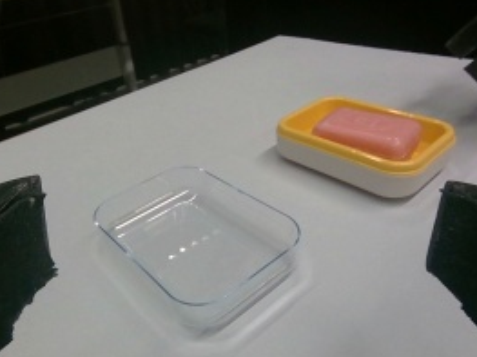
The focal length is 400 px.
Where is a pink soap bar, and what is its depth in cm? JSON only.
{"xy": [378, 133], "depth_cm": 31.2}
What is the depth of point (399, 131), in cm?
31.3
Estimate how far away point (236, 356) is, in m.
0.209
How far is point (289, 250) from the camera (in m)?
0.239
